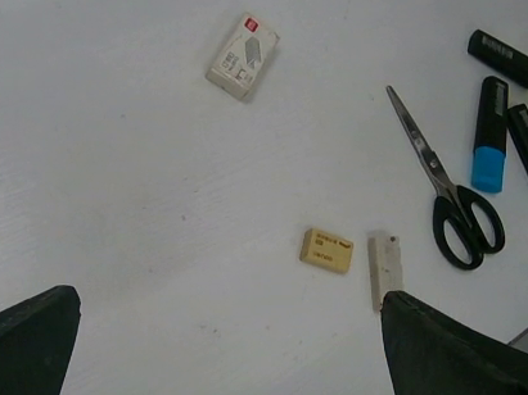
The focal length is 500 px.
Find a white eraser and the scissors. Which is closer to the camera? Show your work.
White eraser: pixel (246, 53), depth ≈ 33.7 cm
Scissors: pixel (454, 207), depth ≈ 38.5 cm
Depths: 33.7 < 38.5
Answer: white eraser
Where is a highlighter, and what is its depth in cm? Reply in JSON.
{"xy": [497, 54], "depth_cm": 42.8}
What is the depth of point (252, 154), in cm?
34.1
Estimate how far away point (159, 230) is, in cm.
30.9
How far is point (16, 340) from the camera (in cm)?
11.0
